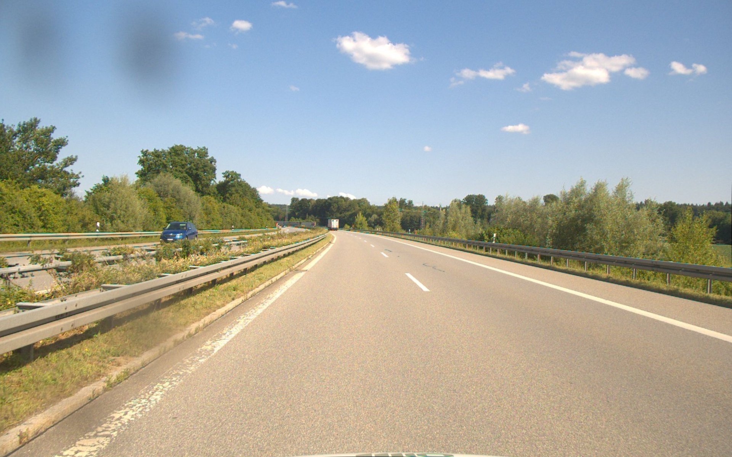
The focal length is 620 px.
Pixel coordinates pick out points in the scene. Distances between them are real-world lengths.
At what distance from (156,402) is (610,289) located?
517 inches

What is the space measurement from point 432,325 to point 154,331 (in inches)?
165

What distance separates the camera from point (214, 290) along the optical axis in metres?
13.1

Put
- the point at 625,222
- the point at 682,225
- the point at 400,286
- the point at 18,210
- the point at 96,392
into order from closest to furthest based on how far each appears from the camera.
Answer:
the point at 96,392
the point at 400,286
the point at 682,225
the point at 625,222
the point at 18,210

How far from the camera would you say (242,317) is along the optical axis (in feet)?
34.5

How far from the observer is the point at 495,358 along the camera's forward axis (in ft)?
24.0

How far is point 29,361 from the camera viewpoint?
19.5 feet

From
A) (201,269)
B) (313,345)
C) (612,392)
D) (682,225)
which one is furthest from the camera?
(682,225)

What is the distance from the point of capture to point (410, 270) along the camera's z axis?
22.6 metres

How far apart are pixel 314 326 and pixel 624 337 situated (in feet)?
15.0

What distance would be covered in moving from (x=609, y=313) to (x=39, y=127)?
62.5 metres

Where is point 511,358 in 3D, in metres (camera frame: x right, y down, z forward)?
(1.66, 1.51, 7.29)

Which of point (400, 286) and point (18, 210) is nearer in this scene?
point (400, 286)

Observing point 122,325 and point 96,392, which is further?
point 122,325

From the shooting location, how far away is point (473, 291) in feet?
50.0

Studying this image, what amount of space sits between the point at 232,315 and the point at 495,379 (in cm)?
566

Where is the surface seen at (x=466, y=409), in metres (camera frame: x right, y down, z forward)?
(0.81, 1.50, 5.26)

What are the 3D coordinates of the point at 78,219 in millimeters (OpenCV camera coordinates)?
(-21466, -361, 44998)

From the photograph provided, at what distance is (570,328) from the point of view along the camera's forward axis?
31.8ft

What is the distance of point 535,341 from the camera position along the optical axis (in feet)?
27.6

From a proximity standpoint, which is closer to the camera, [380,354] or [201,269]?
[380,354]

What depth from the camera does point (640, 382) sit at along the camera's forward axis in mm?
6281

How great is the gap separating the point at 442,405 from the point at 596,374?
215 cm
